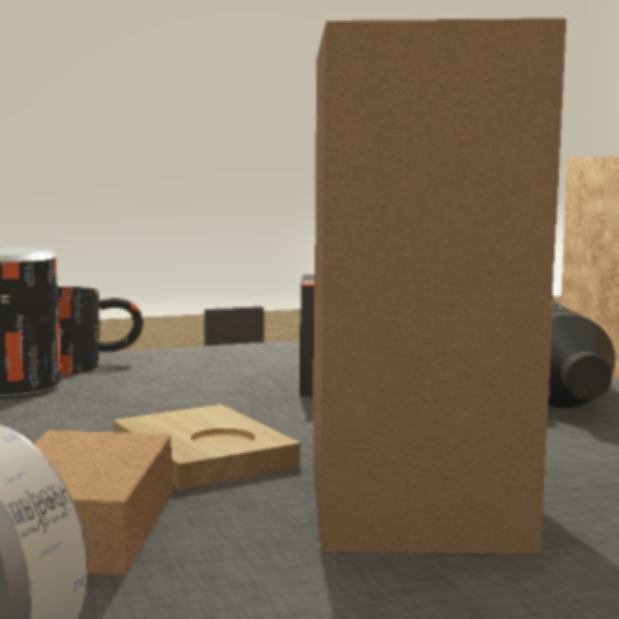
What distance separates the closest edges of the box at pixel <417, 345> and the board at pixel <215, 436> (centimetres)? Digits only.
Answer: 0.7
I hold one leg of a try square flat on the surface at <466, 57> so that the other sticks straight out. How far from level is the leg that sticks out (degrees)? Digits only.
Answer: 0
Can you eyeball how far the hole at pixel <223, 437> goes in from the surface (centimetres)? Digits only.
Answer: 0.4
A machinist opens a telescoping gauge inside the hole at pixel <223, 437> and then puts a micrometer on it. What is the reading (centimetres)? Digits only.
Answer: 3.9
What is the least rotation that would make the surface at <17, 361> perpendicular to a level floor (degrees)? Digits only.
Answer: 0
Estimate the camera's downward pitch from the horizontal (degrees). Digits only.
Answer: 9
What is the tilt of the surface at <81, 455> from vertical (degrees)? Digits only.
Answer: 90
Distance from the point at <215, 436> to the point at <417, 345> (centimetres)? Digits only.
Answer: 19.3
